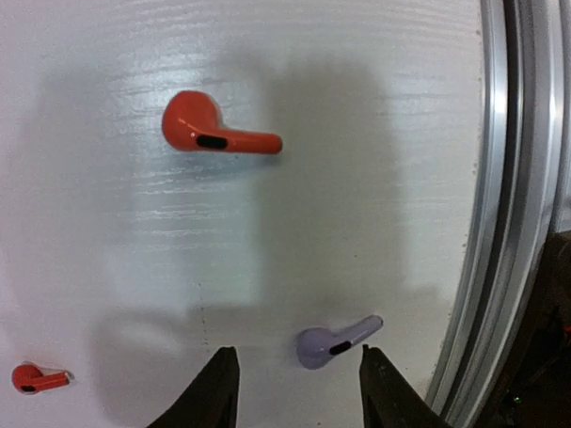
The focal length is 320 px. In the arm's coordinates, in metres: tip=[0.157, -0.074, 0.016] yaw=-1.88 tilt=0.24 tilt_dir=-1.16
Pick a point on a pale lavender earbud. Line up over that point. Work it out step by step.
Pale lavender earbud: at (318, 345)
Spot straight below the gripper: (291, 333)
Error right in the picture ≈ 0.008 m
Error up in the picture ≈ -0.004 m
Picture right, in the arm's axes = (cos(yaw), sin(yaw)) = (cos(-1.88), sin(-1.88)) = (-0.304, -0.953)
Picture up, in the arm's axes = (-sin(yaw), cos(yaw)) = (0.953, -0.304)
Move = error right × picture right + error up × picture up = 0.008 × (-0.304, -0.953) + (-0.004) × (0.953, -0.304) = (-0.006, -0.006) m
Goal = tip + move = (0.157, -0.074) + (-0.006, -0.006) = (0.151, -0.080) m
Length of the move = √((-0.006)² + (-0.006)²) = 0.008 m
Lined up to begin with (within 0.02 m)? 0.008 < 0.02, so yes
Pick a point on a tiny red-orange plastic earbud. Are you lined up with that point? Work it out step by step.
Tiny red-orange plastic earbud: at (191, 117)
Spot straight below the gripper: (291, 333)
Error right in the picture ≈ -0.026 m
Error up in the picture ≈ 0.075 m
Picture right, in the arm's axes = (cos(yaw), sin(yaw)) = (cos(-1.88), sin(-1.88)) = (-0.304, -0.953)
Picture up, in the arm's axes = (-sin(yaw), cos(yaw)) = (0.953, -0.304)
Move = error right × picture right + error up × picture up = -0.026 × (-0.304, -0.953) + 0.075 × (0.953, -0.304) = (0.079, 0.002) m
Goal = tip + move = (0.157, -0.074) + (0.079, 0.002) = (0.236, -0.072) m
Length of the move = √(0.079² + 0.002²) = 0.079 m
Lined up (within 0.02 m)? 0.079 ≥ 0.02, so no
